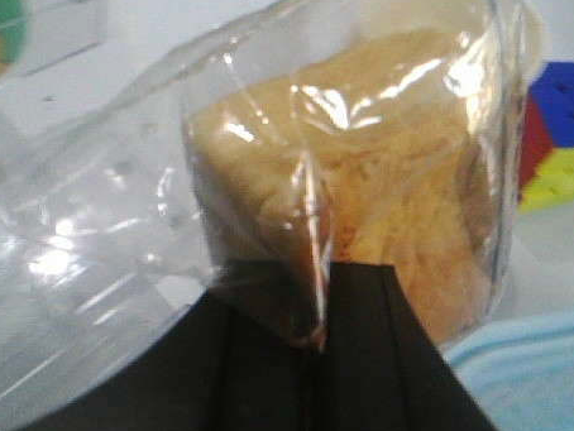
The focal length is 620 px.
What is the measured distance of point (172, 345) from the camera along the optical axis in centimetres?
9.1

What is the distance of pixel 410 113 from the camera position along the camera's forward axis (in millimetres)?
135

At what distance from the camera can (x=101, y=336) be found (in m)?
0.41

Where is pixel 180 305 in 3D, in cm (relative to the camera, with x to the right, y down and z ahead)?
(-7.1, 6.0, 42.5)

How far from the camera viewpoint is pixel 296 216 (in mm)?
104

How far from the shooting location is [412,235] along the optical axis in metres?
0.13

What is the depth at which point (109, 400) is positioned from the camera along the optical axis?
7.7 cm

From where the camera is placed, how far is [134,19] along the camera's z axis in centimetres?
54.3

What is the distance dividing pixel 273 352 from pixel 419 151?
0.06m

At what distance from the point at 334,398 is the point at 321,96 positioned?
0.245ft

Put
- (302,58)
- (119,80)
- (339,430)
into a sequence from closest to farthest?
(339,430), (302,58), (119,80)

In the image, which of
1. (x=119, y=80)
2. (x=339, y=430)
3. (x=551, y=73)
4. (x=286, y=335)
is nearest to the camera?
(x=339, y=430)

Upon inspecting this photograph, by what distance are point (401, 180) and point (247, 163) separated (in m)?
0.03

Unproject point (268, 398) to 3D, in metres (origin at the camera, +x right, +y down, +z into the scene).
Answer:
(-0.002, 0.023, 0.082)

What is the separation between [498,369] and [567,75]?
306mm

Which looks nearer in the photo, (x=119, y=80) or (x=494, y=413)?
(x=494, y=413)

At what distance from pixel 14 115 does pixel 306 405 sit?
449 millimetres

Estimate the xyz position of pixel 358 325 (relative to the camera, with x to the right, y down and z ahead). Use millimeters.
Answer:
(11, 17, 95)

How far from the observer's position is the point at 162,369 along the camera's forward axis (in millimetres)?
85

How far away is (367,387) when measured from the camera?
8.1cm

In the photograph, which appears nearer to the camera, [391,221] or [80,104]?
[391,221]

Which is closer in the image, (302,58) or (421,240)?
(421,240)

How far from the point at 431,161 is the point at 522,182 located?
37.1 cm
